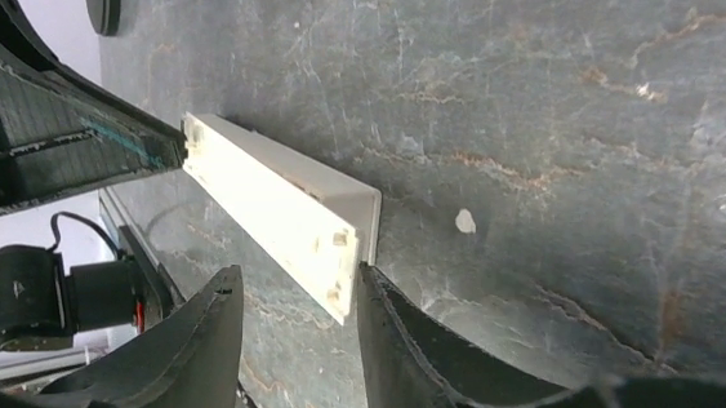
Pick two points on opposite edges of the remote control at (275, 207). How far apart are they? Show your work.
Real size: about 3.6 cm
Edges: (249, 234), (320, 162)
Apparent size = sqrt((320 - 249)^2 + (234 - 162)^2) = 101 px
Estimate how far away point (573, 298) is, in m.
0.119
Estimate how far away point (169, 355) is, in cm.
8.6
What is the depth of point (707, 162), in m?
0.093
